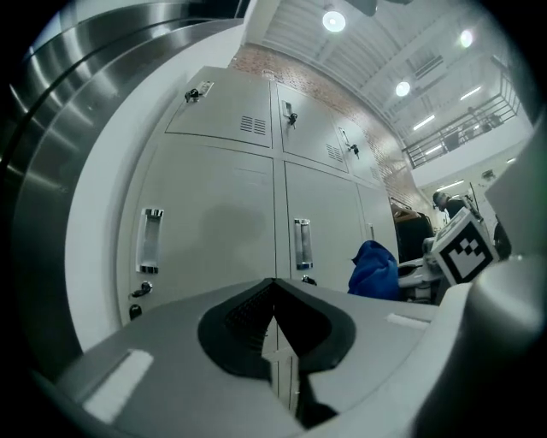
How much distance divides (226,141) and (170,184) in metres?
0.152

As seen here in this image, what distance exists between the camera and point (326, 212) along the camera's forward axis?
12.46 inches

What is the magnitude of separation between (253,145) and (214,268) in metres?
0.276

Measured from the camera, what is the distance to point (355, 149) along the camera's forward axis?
43.3 cm

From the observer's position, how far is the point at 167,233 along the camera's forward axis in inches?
6.97

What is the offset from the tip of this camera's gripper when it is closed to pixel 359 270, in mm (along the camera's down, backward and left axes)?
(27, -57, -121)

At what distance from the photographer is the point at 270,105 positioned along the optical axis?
0.350 m

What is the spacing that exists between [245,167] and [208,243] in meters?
0.169

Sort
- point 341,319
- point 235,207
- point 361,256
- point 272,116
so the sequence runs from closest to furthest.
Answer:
1. point 341,319
2. point 361,256
3. point 235,207
4. point 272,116

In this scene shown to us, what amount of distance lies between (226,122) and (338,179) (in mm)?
360

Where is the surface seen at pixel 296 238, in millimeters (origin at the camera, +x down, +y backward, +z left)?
(43, -264, -46)

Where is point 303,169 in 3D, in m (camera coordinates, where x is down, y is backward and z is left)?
(-0.125, -0.322, -0.078)

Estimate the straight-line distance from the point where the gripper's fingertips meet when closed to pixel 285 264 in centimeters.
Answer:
13.7

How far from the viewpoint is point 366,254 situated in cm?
17.4

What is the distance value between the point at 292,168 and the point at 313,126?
252mm

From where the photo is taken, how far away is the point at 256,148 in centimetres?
28.3

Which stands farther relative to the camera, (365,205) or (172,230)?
(365,205)

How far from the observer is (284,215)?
0.267 m

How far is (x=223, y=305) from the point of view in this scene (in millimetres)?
62

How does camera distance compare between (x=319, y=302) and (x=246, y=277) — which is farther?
(x=246, y=277)

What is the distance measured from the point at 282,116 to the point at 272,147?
160 millimetres

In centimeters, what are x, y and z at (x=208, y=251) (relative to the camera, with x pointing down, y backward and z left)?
(5.6, -19.7, 10.8)

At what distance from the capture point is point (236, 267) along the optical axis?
207 millimetres

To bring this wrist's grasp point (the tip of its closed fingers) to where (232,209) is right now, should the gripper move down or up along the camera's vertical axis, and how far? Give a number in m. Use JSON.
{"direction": "up", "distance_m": 0.069}

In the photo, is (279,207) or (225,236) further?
(279,207)

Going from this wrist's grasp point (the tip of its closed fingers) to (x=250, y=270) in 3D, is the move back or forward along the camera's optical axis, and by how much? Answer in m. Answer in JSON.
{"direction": "forward", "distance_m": 0.105}

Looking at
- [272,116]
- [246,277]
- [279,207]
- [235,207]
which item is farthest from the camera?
[272,116]
